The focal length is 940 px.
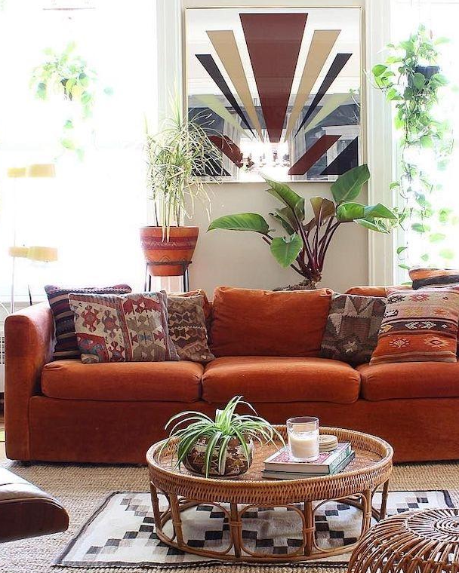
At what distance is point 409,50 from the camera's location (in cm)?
514

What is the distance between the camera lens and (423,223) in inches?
211

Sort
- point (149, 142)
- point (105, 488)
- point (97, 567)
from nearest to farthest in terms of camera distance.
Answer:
point (97, 567), point (105, 488), point (149, 142)

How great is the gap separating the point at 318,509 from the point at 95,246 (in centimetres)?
267

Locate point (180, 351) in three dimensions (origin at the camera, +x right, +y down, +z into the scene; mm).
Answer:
(-239, 317, 4554)

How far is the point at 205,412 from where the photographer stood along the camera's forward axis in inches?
162

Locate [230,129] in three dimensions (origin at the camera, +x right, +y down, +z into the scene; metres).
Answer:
(0.01, -0.89, 5.40)

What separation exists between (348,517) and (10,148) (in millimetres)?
3319

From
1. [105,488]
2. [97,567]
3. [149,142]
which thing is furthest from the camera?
[149,142]

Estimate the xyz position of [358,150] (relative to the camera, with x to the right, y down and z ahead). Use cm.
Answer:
(74, -78, 539)

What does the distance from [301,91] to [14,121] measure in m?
1.70

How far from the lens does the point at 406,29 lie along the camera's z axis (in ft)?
18.2

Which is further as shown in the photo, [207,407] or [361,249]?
[361,249]

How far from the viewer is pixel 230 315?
15.5 feet

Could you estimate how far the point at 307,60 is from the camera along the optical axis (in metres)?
5.38

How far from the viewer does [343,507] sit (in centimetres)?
349

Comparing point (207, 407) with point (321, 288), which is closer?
point (207, 407)

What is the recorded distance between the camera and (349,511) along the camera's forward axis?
3434 millimetres

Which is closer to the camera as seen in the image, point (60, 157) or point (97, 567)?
point (97, 567)

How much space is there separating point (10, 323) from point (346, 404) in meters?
1.53

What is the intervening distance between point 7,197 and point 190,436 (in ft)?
10.1

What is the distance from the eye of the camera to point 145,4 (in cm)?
558

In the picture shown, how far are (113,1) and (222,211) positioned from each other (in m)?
1.38
